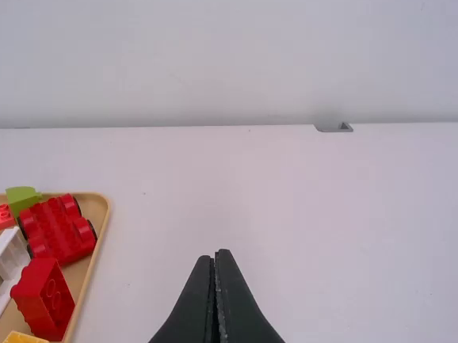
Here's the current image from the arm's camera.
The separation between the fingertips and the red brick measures 19 centimetres.
